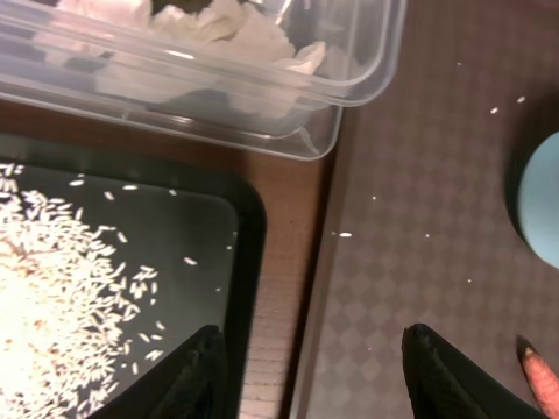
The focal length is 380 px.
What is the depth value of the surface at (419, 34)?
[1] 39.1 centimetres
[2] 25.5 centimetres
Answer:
2
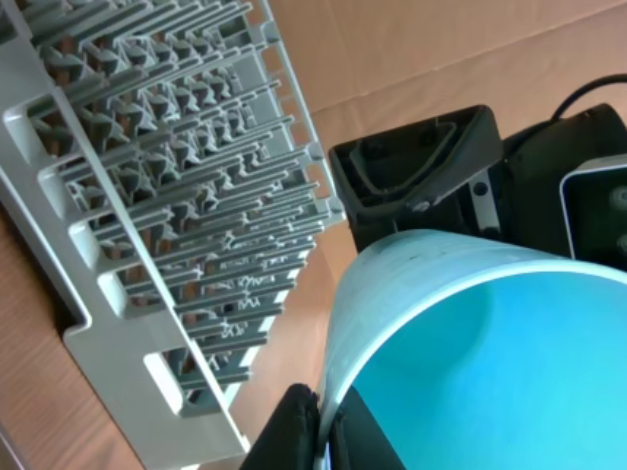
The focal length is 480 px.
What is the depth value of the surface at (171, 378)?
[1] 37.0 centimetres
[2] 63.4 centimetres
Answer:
1
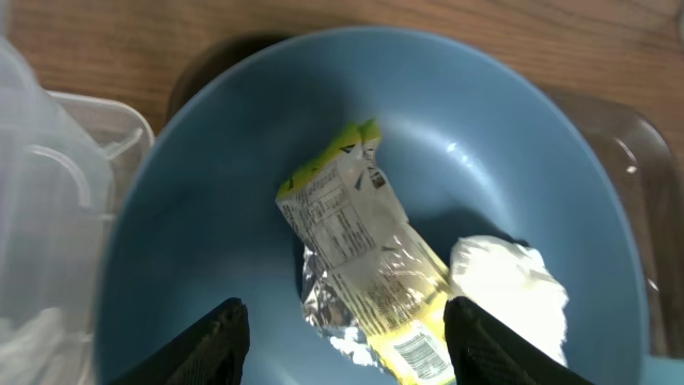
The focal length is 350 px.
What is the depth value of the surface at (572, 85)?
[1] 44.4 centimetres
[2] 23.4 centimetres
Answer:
2
